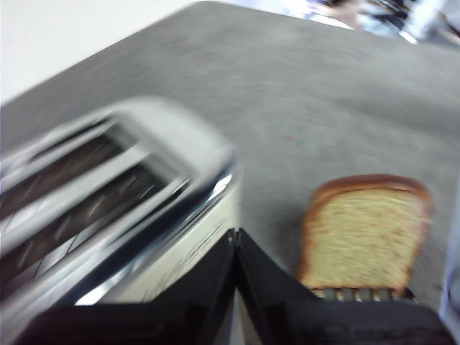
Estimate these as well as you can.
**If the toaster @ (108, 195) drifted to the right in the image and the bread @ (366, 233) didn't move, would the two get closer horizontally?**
Yes.

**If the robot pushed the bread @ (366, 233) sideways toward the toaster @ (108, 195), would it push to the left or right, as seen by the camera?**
Left.

